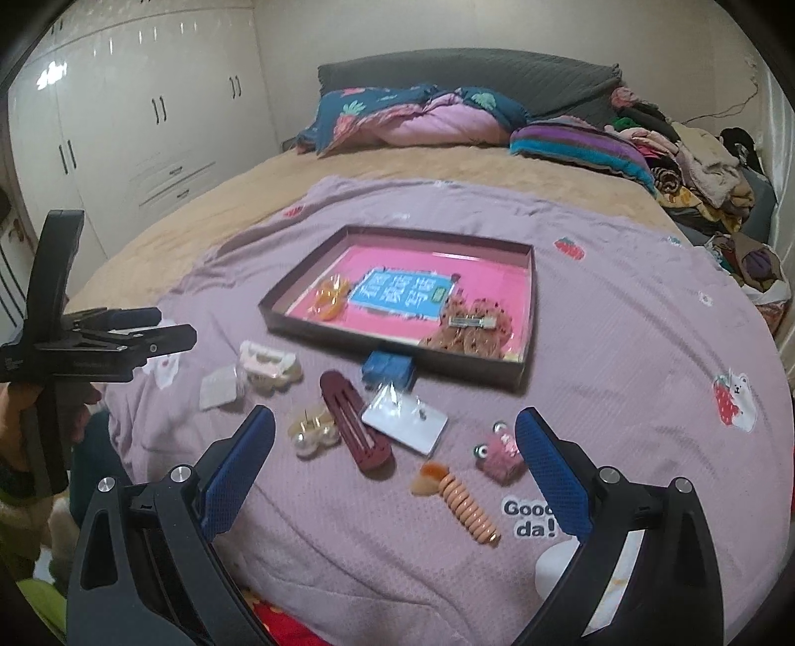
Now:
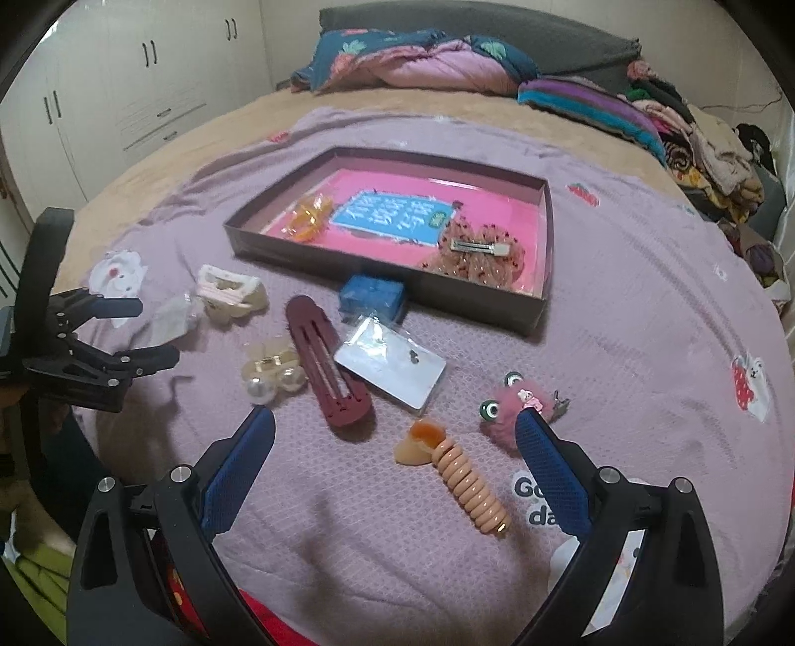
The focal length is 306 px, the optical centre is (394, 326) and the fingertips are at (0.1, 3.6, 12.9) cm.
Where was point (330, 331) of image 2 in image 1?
[357, 397]
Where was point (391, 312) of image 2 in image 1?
[404, 381]
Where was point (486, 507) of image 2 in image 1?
[480, 522]
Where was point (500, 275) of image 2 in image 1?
[489, 344]
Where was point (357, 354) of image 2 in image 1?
[378, 414]
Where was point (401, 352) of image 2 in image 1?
[412, 411]
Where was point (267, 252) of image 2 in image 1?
[297, 330]
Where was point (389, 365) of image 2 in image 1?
[404, 421]
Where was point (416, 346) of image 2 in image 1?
[423, 406]
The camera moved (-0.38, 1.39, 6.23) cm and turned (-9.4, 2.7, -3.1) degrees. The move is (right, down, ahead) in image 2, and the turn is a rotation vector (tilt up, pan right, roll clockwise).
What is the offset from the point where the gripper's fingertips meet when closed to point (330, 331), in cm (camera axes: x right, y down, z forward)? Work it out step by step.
In image 1: (357, 397)
Lens distortion: too large to triangulate
Depth by eye ~ 21.3 cm
Right of the camera = (x - centre x) * depth / focal length = (330 - 394) * 21.3 / 306 = -4.5 cm
Down from the camera = (y - centre y) * depth / focal length = (331 - 326) * 21.3 / 306 = 0.3 cm
From the fingertips = (right, down, depth) - fingertips = (-4.5, 0.3, 21.3) - (0.1, 3.6, 12.9) = (-4.6, -3.3, 8.4) cm
If I closed now, would that point be between the fingertips? no
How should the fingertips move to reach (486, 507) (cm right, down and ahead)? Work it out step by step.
In image 1: (480, 522)
Lens distortion: too large to triangulate
Depth by eye ~ 13.7 cm
Right of the camera ~ 4.9 cm
Down from the camera ~ 9.6 cm
From the fingertips = (right, down, depth) - fingertips = (4.9, 9.6, 13.7) - (0.1, 3.6, 12.9) = (4.8, 6.0, 0.8) cm
If I closed now, would that point be between the fingertips? no
